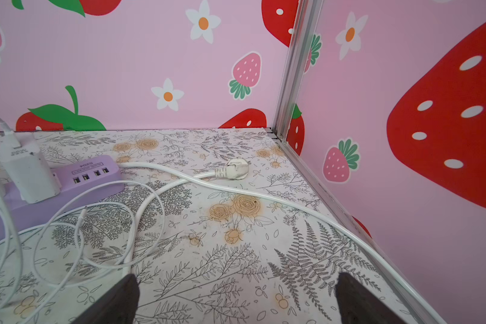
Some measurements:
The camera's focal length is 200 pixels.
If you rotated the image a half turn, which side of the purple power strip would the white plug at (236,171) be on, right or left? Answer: left
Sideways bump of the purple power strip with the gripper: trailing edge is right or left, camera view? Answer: right
